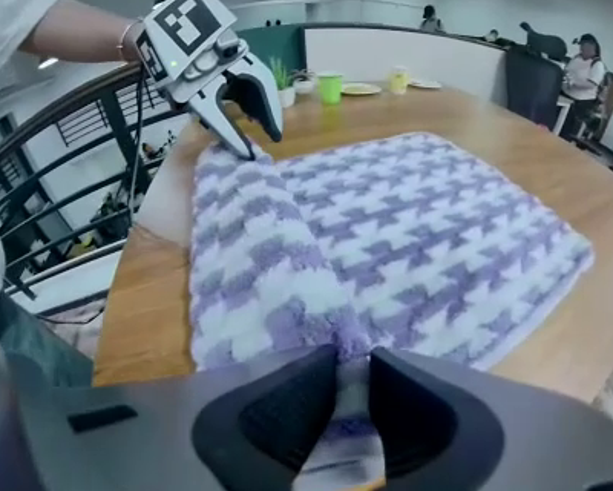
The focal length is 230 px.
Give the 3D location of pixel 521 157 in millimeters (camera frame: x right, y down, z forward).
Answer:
(406, -171, 304)

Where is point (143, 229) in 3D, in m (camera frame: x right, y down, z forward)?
(-0.229, -0.020, 0.302)

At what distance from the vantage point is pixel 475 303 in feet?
0.505

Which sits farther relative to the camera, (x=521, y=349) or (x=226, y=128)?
(x=226, y=128)

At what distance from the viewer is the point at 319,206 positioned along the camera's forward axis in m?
0.267

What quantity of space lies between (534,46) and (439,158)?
4.467ft

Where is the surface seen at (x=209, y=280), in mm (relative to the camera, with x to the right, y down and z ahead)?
(-75, 26, 177)

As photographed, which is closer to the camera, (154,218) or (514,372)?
(514,372)

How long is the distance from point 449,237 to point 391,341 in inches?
4.83

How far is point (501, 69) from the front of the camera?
748mm

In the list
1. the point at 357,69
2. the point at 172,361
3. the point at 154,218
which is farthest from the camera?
the point at 357,69

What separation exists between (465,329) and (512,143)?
0.471m

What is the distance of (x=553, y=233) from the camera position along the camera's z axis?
0.175m

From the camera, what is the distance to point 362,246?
0.217 m

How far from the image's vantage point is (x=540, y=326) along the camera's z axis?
12.6 cm

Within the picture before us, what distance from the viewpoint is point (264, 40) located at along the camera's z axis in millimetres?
622

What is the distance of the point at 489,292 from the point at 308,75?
2.505 ft

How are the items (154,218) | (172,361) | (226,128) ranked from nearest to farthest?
(172,361) → (226,128) → (154,218)

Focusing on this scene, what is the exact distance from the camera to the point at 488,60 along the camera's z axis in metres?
0.721

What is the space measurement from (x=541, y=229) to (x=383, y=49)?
35.91 inches

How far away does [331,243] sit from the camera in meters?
0.227

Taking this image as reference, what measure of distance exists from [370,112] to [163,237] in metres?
0.479

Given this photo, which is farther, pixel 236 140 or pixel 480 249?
pixel 236 140
